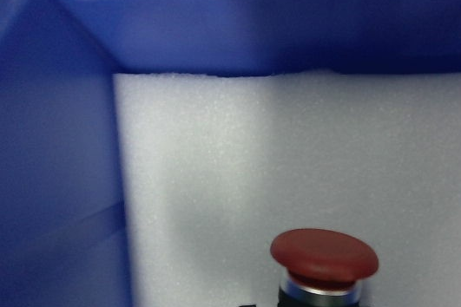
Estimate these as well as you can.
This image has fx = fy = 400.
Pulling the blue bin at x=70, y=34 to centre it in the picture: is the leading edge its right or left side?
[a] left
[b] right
[b]
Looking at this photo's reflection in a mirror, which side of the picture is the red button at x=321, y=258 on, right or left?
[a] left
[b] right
[a]
